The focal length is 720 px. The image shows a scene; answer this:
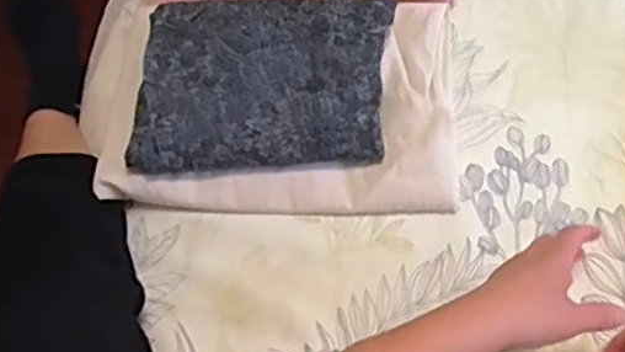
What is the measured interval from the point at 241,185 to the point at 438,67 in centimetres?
22.8

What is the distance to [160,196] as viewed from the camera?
2.254 feet

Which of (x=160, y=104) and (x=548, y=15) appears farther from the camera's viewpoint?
(x=548, y=15)

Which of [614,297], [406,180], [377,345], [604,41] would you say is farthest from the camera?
[604,41]

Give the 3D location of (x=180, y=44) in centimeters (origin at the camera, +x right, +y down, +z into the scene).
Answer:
(-12.4, -12.5, 69.6)

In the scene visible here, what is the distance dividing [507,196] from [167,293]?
316 millimetres

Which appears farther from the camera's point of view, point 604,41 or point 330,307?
point 604,41

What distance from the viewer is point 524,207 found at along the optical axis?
0.636 metres

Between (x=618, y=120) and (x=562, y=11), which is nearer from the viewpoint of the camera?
(x=618, y=120)

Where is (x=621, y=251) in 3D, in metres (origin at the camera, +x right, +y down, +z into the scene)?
(0.270, 0.066, 0.601)

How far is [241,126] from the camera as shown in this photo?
2.136ft

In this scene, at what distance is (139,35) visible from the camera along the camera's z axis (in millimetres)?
734

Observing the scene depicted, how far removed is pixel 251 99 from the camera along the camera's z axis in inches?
26.03

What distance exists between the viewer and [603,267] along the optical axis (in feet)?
1.953

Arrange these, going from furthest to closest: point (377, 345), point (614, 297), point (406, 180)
point (406, 180) > point (614, 297) > point (377, 345)

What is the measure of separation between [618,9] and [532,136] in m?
0.189

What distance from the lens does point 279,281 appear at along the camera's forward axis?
643 millimetres

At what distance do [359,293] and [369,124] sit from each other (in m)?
0.149

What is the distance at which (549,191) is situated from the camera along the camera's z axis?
63.9cm

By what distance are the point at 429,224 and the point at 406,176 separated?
0.048 metres

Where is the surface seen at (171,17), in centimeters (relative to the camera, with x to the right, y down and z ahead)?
(-13.6, -15.6, 71.8)

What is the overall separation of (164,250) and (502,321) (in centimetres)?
35.2

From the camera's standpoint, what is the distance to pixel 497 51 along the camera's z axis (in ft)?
2.379
